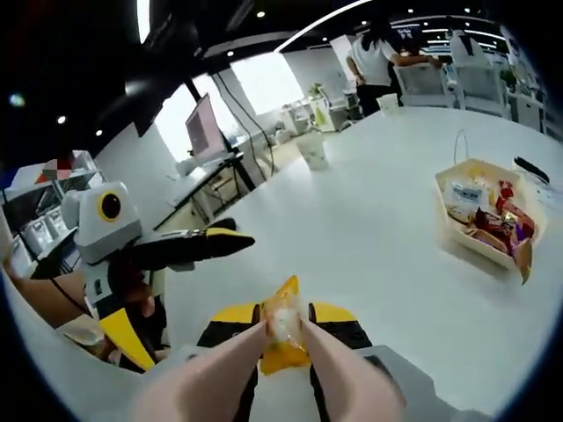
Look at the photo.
How far is the white counter at 379,255 from the spot at pixel 158,137? Roughly is fine. Answer in a sentence.
Taking depth into account, the white counter at 379,255 and the spot at pixel 158,137 are 173 inches apart.

How far is the spot at pixel 194,294 from the spot at pixel 417,272? Roughly is fine. Answer in a sentence.
Taking depth into account, the spot at pixel 194,294 and the spot at pixel 417,272 are 13 inches apart.

How far is the spot at pixel 211,277 from the spot at pixel 257,121? Roughly is fine. Answer in a sentence.
Taking depth into account, the spot at pixel 211,277 and the spot at pixel 257,121 are 184 inches apart.

